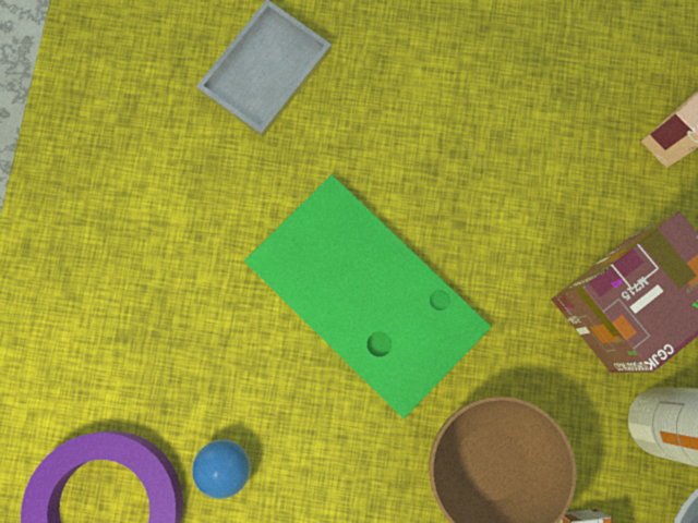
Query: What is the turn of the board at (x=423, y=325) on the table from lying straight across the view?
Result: 44 degrees
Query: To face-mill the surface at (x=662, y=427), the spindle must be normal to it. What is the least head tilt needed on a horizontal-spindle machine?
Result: 0 degrees
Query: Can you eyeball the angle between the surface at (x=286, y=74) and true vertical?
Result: 90 degrees
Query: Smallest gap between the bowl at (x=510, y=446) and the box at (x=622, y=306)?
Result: 7 centimetres
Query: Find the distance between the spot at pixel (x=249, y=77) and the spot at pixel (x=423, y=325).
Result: 25 centimetres
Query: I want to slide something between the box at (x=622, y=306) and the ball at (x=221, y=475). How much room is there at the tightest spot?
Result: 27 centimetres
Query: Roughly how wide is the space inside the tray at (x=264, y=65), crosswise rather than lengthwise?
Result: 6 centimetres
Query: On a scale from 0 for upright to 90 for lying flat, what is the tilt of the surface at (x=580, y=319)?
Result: 0 degrees
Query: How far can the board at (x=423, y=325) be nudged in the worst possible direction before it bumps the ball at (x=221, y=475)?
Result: 10 centimetres
